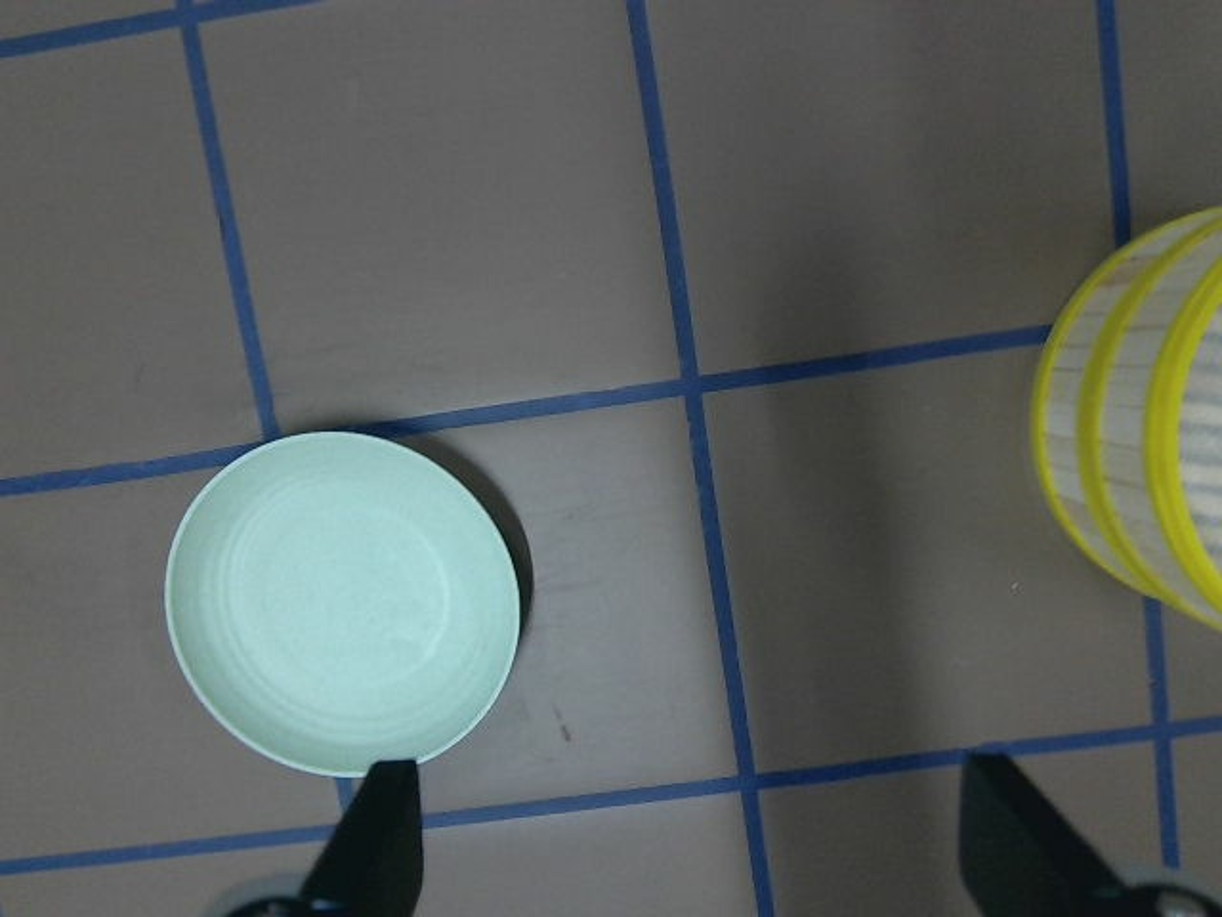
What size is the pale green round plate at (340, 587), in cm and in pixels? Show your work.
Actual size ≈ 19.9 cm
Opposite edges: (167, 604), (518, 604)
Size in pixels = 518 - 167 = 351 px
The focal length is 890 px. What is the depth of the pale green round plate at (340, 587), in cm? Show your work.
Depth = focal length * actual size / size in pixels = 890 * 19.9 / 351 = 50.5 cm
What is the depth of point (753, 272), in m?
0.491
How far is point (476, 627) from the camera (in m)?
0.517
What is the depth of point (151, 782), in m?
0.546
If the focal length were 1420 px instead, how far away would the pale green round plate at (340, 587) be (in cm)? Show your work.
Depth = focal length * actual size / size in pixels = 1420 * 19.9 / 351 = 80.5 cm
